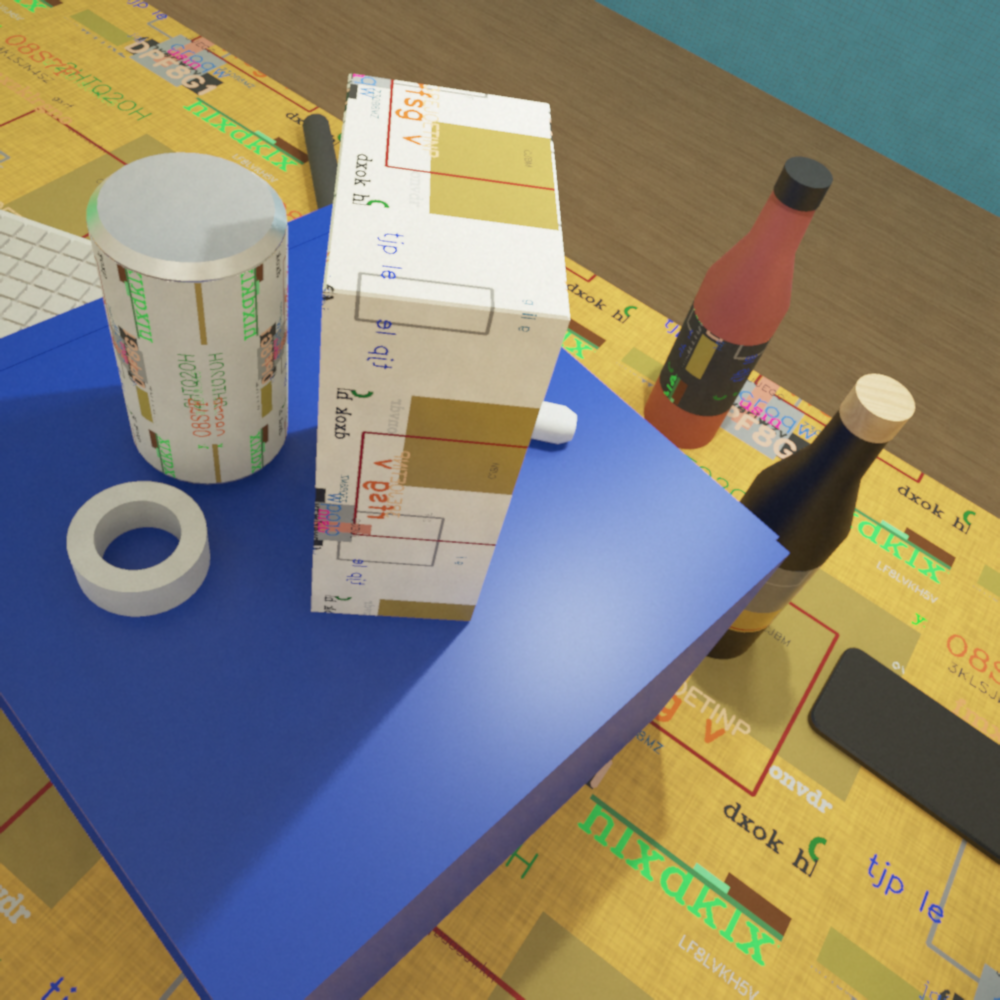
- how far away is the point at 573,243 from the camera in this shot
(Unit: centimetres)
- 214.1 cm
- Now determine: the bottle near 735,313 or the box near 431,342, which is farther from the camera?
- the bottle
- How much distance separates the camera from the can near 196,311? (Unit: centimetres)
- 31.7 cm
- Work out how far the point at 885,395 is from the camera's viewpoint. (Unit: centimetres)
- 45.6 cm
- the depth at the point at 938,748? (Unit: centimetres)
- 60.5 cm
